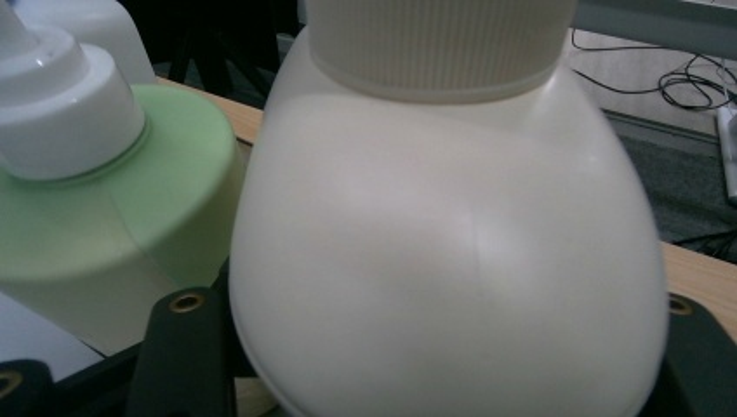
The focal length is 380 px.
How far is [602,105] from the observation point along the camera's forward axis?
1.444 meters

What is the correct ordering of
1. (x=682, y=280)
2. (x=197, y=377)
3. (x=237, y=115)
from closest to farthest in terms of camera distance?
1. (x=197, y=377)
2. (x=682, y=280)
3. (x=237, y=115)

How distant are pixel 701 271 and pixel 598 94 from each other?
1.425 meters

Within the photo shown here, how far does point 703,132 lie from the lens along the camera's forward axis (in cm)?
134.3

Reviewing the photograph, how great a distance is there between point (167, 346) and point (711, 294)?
1.288ft

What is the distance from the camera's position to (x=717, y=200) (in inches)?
45.79

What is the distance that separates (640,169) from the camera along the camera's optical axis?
48.72 inches

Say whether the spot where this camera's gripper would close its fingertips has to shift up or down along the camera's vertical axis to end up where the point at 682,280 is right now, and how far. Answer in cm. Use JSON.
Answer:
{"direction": "down", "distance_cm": 5.3}

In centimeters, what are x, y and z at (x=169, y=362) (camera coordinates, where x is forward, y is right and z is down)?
(6.4, -3.4, 2.6)

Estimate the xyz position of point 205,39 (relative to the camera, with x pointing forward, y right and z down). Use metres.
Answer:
(1.353, -0.582, -0.609)

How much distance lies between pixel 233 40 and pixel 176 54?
0.207 m

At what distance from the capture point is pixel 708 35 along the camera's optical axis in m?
1.224

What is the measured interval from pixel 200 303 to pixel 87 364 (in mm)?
246

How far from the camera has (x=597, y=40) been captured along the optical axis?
1732mm

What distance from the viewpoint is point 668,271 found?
0.314m

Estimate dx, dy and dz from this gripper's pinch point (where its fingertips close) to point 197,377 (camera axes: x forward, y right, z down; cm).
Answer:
(-5.1, -3.6, 2.1)

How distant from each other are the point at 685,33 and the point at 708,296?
1.395 meters

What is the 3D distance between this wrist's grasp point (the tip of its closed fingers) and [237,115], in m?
0.417

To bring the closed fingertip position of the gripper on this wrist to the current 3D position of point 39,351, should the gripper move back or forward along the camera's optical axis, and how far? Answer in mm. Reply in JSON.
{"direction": "forward", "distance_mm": 145}

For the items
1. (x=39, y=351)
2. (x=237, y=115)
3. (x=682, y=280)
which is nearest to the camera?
(x=39, y=351)

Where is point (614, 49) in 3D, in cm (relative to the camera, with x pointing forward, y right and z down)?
(168.5, 110.9, -71.3)

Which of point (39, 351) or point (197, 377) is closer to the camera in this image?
point (197, 377)

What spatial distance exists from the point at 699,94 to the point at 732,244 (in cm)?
73.1

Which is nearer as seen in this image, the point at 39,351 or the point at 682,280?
the point at 39,351

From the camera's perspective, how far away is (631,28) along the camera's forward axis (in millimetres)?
1294

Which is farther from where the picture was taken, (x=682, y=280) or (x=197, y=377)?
(x=682, y=280)

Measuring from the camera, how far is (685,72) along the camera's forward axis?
1.551 m
